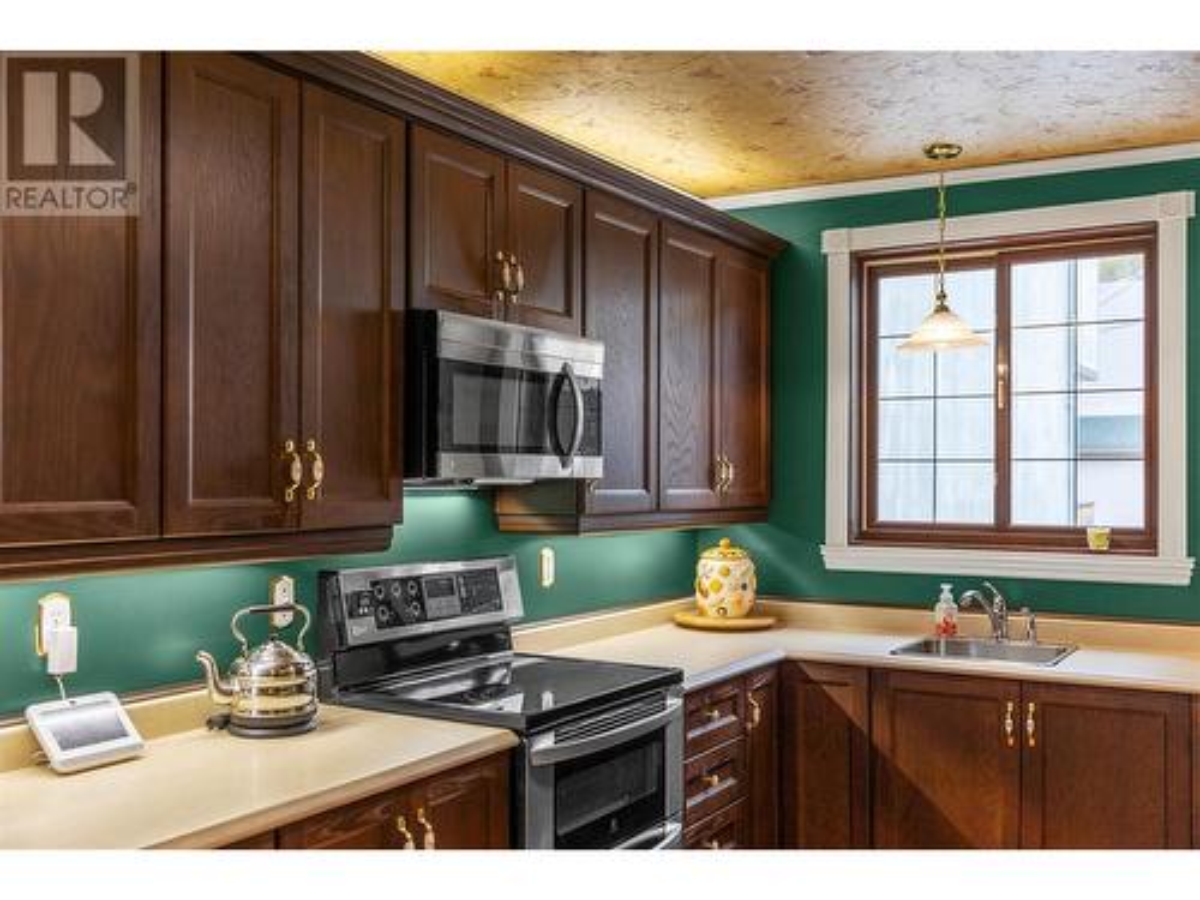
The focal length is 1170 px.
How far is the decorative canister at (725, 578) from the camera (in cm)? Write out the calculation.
Endpoints: (724, 537), (724, 619)
Real size ≈ 29.0 cm
Size in the image = 619 - 537 = 82 px
Depth = focal length × real size / size in the image = 1170 × 29.0 / 82 = 413.8 cm
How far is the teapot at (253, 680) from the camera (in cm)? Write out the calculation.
Endpoints: (257, 604), (257, 737)
Real size ≈ 26.7 cm
Size in the image = 737 - 604 = 133 px
Depth = focal length × real size / size in the image = 1170 × 26.7 / 133 = 234.9 cm
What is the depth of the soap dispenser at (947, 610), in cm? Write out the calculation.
Endpoints: (946, 583), (946, 638)
Real size ≈ 18.8 cm
Size in the image = 638 - 583 = 55 px
Depth = focal length × real size / size in the image = 1170 × 18.8 / 55 = 399.9 cm
